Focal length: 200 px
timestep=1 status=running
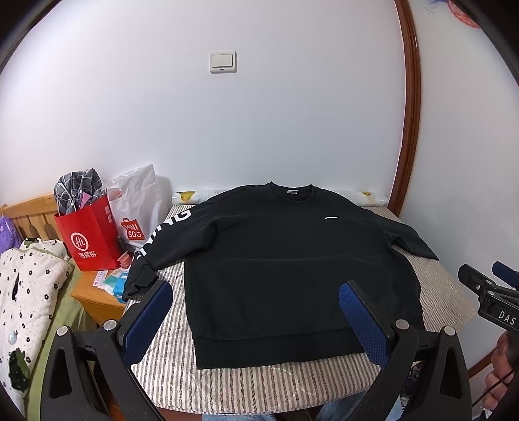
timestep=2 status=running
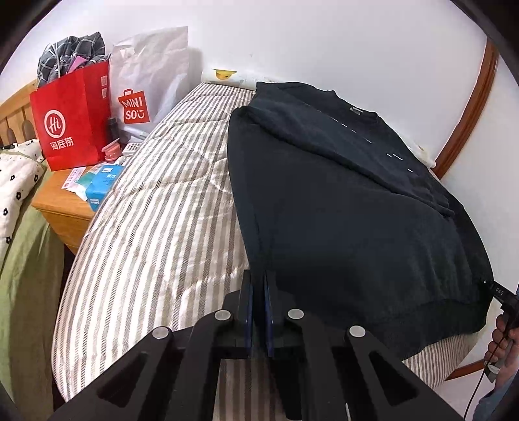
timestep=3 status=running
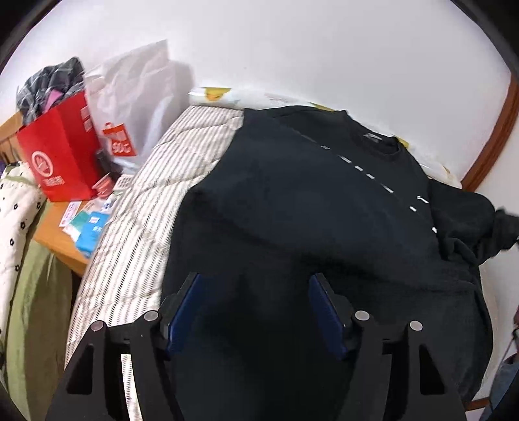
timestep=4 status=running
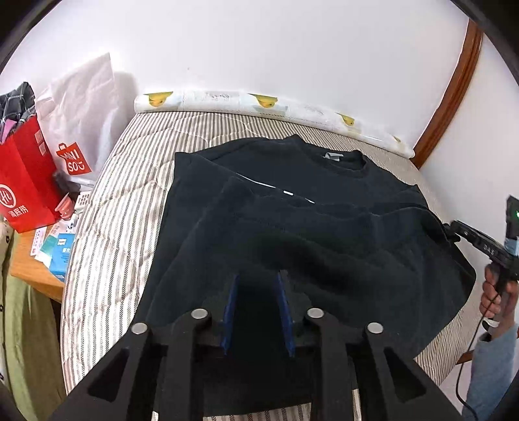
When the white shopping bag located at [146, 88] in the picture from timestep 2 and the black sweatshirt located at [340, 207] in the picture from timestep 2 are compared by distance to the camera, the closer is the black sweatshirt.
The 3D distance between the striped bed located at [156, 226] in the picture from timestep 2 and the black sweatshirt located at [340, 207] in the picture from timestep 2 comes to 17.4 centimetres.
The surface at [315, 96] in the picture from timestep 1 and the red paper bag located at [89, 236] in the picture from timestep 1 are 94.9 centimetres apart.
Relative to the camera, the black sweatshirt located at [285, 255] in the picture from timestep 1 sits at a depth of 46.6 centimetres.
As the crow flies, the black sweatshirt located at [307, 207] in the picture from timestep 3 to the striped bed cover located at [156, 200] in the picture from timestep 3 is 18.0 centimetres.
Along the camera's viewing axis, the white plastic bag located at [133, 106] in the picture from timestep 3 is 29.5 centimetres out.
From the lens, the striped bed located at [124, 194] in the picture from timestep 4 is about 22.1 centimetres away.
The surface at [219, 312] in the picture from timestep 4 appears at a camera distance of 8.1 centimetres.
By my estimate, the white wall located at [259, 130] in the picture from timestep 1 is 63.8 centimetres from the camera.
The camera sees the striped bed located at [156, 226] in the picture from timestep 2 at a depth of 14.7 centimetres.
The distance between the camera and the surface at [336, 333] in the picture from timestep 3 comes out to 6.9 centimetres.
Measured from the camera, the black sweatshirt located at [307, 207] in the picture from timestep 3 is 22.4 centimetres away.
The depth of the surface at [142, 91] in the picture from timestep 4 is 33.7 centimetres.
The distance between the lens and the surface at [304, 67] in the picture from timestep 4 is 36.1 centimetres.
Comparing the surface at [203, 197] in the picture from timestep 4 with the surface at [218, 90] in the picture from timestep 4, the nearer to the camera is the surface at [203, 197] in the picture from timestep 4.
